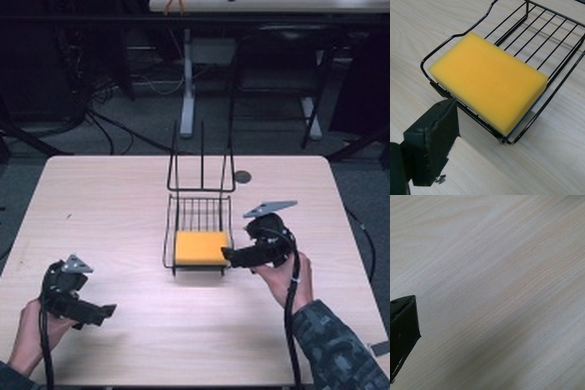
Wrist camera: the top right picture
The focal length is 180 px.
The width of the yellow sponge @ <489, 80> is 7.1cm.
